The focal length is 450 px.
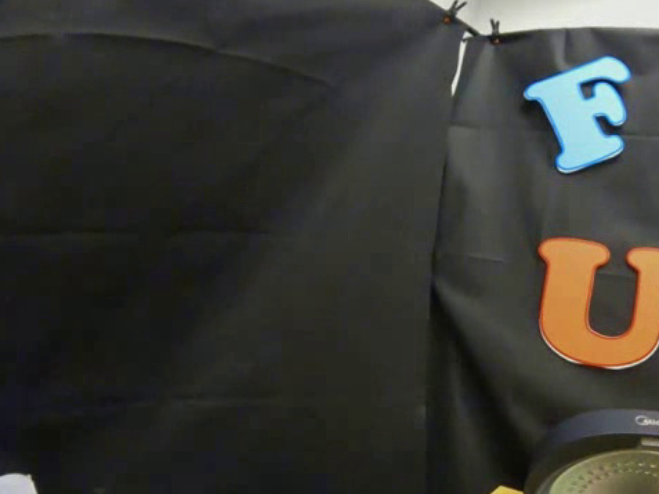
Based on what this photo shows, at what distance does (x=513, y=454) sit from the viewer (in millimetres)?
829

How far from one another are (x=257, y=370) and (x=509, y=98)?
91.9 centimetres

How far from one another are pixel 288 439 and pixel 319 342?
22.4cm

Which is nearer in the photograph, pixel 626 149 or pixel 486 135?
pixel 626 149

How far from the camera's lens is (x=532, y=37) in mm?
1006

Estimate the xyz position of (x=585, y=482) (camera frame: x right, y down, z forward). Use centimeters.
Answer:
(22.7, 25.4, 30.7)

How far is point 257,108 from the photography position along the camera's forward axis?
78.5 cm

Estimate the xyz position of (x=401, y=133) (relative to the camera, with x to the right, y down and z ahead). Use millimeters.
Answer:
(142, -293, 972)

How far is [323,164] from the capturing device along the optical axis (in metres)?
0.870

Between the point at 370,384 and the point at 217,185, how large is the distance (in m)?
0.548

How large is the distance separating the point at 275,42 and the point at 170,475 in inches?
35.13

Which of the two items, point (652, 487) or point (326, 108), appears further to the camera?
point (326, 108)

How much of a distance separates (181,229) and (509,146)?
0.755 m

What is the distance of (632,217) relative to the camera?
2.545ft

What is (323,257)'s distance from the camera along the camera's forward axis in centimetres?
87.0

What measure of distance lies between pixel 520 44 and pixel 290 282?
912 millimetres

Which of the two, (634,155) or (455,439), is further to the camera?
(455,439)

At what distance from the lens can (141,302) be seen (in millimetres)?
690

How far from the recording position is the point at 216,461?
721 mm

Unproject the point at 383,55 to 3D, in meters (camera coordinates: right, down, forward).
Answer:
(0.073, -0.499, 0.936)

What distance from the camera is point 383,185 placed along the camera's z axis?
3.099 ft

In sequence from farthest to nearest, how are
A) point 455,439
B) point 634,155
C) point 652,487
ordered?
1. point 455,439
2. point 634,155
3. point 652,487

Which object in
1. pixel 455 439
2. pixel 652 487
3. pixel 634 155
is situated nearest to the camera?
pixel 652 487
